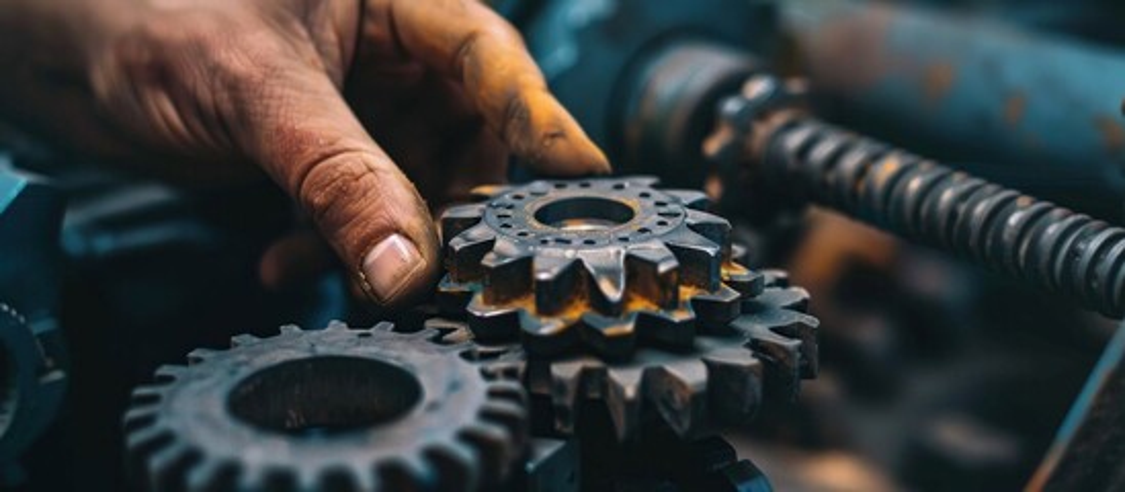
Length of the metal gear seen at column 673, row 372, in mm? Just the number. 85
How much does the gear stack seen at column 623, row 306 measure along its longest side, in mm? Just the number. 91
